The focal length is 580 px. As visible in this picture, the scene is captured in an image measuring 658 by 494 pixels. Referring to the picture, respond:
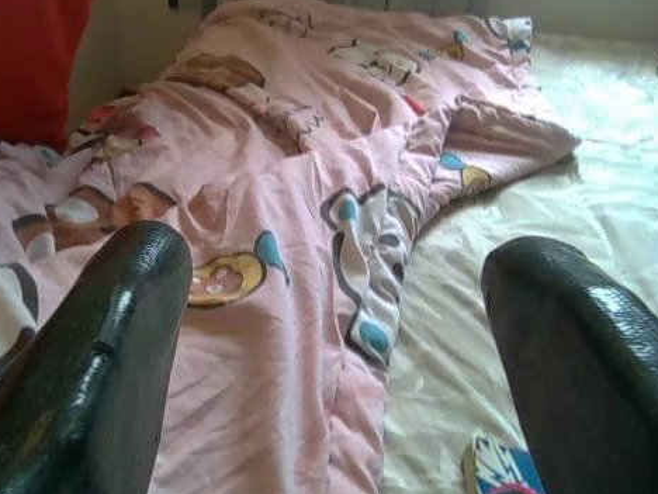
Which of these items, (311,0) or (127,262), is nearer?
(127,262)

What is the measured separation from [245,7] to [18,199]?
2.666 ft

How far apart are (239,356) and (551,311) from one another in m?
0.326

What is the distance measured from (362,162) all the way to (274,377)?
0.304 metres

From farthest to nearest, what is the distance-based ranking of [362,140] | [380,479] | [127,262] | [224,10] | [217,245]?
[224,10] → [362,140] → [217,245] → [380,479] → [127,262]

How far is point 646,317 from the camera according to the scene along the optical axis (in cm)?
7.1

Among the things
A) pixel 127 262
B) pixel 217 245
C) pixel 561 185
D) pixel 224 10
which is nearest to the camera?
pixel 127 262

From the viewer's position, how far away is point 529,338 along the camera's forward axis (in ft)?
0.291

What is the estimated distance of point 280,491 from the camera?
0.332 meters

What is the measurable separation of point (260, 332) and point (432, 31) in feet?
3.236

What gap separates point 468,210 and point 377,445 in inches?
14.86

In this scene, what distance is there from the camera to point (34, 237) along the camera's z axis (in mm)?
481

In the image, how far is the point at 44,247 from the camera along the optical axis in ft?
1.560

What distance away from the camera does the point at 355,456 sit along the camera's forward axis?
0.377 m

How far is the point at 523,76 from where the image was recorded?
108.0 centimetres

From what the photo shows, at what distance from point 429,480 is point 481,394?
95 millimetres

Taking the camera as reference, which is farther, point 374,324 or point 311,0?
point 311,0

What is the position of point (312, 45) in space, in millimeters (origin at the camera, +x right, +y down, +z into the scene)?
(-33, -389, 1080)

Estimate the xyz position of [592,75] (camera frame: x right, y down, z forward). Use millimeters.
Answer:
(549, -360, 1198)

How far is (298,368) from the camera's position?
1.321 feet

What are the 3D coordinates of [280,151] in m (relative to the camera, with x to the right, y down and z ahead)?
(-0.063, -0.121, 0.707)

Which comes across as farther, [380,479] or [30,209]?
[30,209]

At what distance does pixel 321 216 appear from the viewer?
53.8cm
